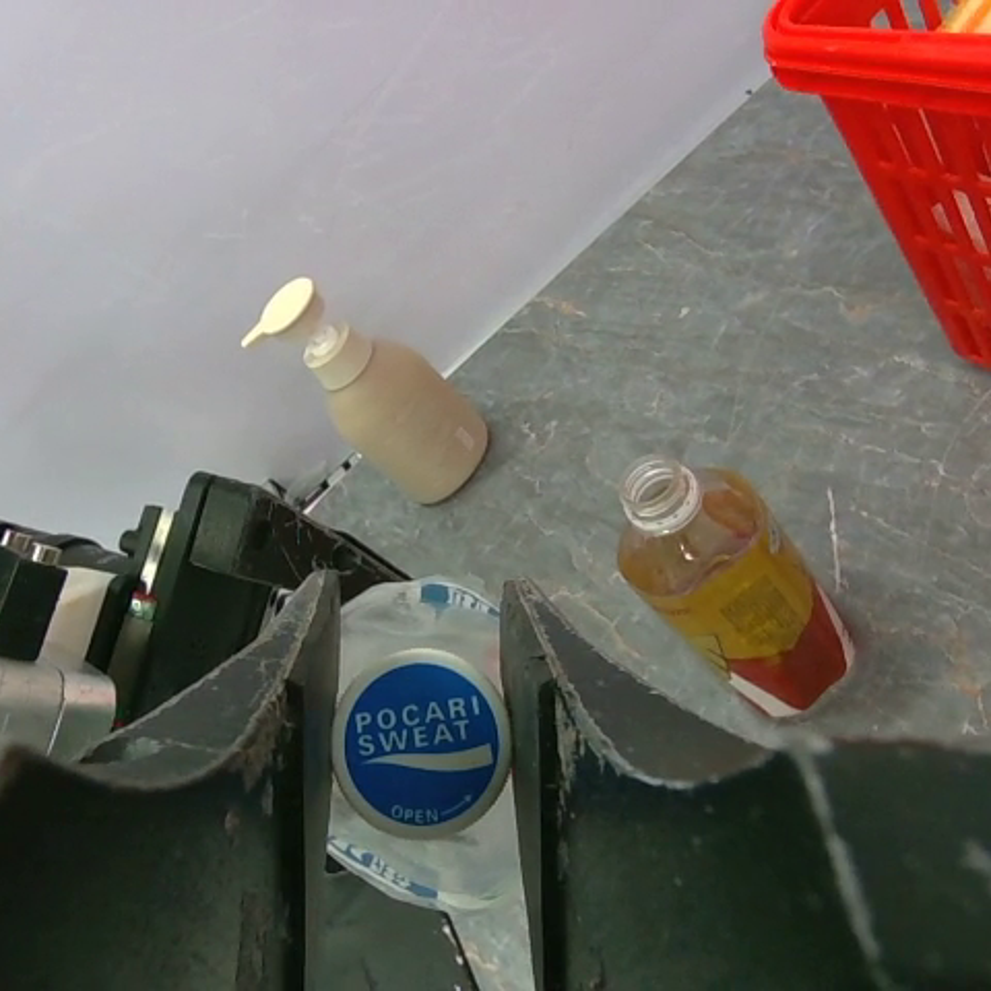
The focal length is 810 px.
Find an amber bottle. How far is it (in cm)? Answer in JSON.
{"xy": [731, 591], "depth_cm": 33.7}
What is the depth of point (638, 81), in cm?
73.7
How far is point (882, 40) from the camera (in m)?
0.288
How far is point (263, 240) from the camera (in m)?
0.693
